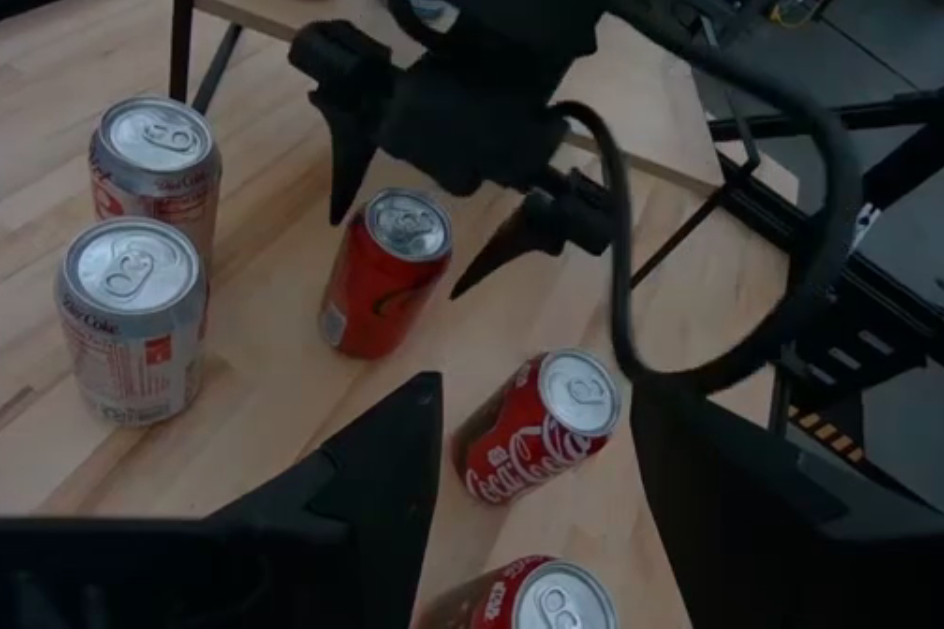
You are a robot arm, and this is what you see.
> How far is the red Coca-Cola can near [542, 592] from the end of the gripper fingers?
That's about 0.199 m.
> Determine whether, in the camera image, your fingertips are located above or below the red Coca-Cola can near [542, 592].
The fingertips appear above the red Coca-Cola can near [542, 592] in the camera image.
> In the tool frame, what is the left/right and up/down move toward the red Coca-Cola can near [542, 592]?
Move the gripper 0.015 m right and 0.162 m down.
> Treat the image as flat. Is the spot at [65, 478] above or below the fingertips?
In the image, the spot at [65, 478] is below the fingertips.
